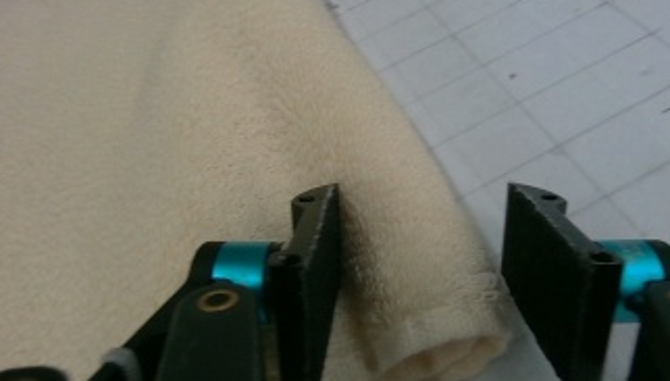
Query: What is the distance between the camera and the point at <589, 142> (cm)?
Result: around 12 cm
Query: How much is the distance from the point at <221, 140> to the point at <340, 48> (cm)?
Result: around 5 cm
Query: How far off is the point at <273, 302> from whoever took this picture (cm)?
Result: around 8 cm
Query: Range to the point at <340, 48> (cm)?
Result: around 16 cm
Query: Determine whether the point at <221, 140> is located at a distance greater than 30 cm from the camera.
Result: no
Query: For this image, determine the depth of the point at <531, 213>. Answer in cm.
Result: around 8 cm
